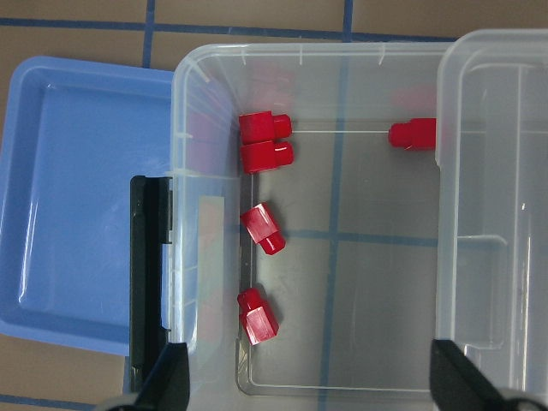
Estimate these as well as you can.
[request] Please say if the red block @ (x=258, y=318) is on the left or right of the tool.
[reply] left
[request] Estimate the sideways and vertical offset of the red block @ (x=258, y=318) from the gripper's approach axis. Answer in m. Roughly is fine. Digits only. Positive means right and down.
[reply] (-0.03, 0.10)
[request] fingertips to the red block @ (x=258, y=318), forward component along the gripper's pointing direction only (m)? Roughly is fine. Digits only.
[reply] 0.27
